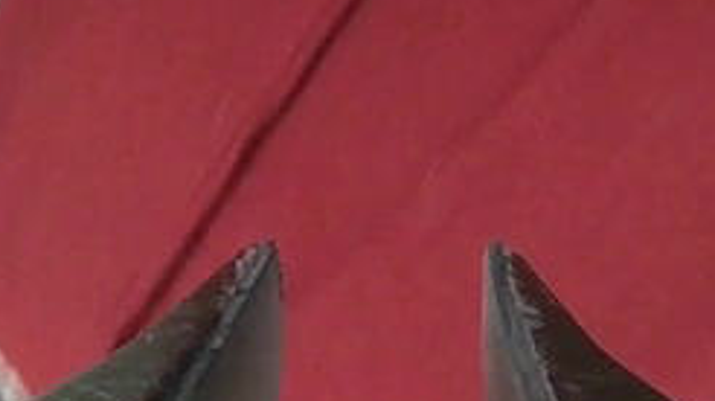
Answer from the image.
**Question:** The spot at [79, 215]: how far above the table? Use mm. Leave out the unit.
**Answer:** 0

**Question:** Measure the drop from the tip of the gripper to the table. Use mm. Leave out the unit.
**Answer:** 141

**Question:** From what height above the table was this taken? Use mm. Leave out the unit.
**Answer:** 253

